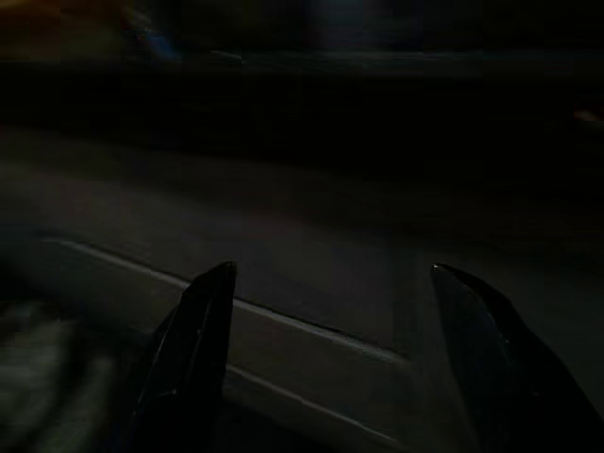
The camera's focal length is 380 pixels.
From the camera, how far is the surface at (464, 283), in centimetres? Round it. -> About 9cm
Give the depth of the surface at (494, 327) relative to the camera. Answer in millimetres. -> About 79mm
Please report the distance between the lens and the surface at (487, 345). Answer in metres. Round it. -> About 0.08m
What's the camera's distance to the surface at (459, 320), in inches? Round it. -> About 4in
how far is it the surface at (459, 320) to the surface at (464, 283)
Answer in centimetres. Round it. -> About 1cm
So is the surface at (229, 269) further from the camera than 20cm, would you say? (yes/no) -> No
